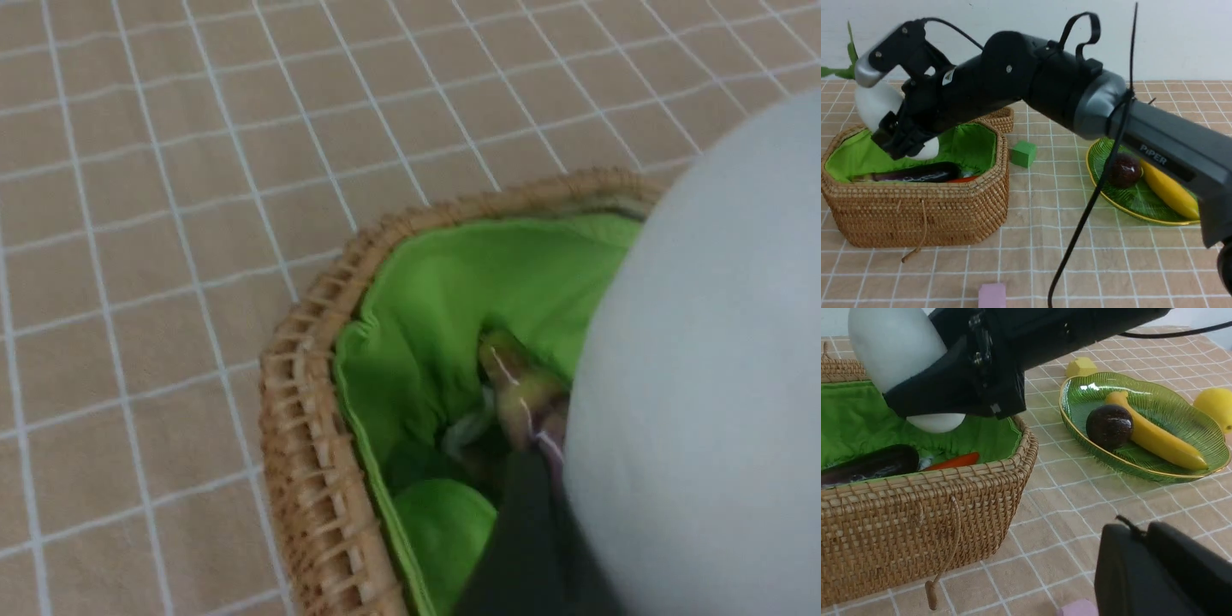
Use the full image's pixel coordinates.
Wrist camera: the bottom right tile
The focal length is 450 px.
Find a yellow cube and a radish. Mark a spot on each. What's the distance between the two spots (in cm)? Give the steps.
Yellow cube: at (1082, 366), depth ≈ 76.5 cm
Radish: at (890, 341), depth ≈ 32.1 cm
Offset in the image plane ≈ 25.9 cm
Depth offset = 76.5 - 32.1 = 44.4 cm
Total distance = sqrt(offset in the image plane^2 + depth offset^2) = sqrt(25.9^2 + 44.4^2) = 51.4 cm
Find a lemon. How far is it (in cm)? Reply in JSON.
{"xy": [1217, 406], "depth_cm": 70.5}
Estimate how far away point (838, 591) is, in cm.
37.8
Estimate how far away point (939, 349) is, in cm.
33.3
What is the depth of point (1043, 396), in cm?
75.8
